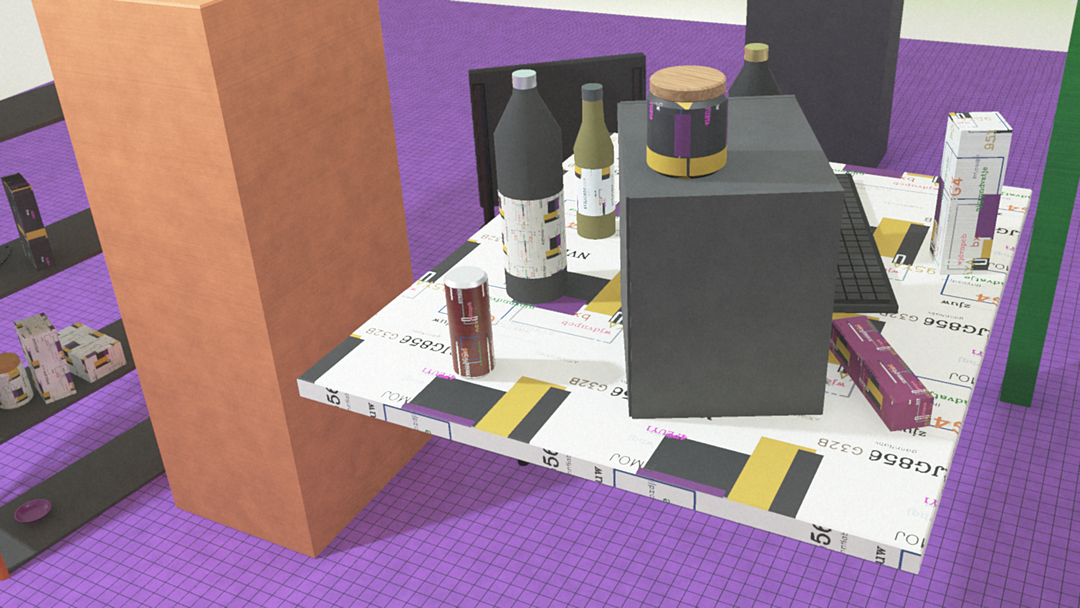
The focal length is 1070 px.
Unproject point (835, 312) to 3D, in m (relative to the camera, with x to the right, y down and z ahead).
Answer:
(0.388, 0.011, 1.408)

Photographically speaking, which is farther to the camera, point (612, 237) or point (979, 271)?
point (612, 237)

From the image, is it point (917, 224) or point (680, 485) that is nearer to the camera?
point (680, 485)

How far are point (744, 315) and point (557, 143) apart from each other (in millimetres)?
370

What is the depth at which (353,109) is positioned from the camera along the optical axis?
2.141 meters

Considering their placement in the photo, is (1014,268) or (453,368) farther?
(1014,268)

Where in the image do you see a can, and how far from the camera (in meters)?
[470, 322], 1.275 meters

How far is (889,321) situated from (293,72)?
115.9 cm

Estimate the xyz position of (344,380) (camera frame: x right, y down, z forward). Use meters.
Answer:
(-0.243, 0.095, 1.332)

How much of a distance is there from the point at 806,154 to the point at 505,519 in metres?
1.442

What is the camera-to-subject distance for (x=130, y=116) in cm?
193.4

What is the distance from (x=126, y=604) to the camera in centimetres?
223.8

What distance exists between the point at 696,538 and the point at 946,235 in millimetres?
1075

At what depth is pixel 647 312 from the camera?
1159mm

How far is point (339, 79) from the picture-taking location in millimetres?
2082

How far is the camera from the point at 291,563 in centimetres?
231.8

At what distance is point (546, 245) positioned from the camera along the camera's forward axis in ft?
4.699

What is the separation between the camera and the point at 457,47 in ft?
18.443
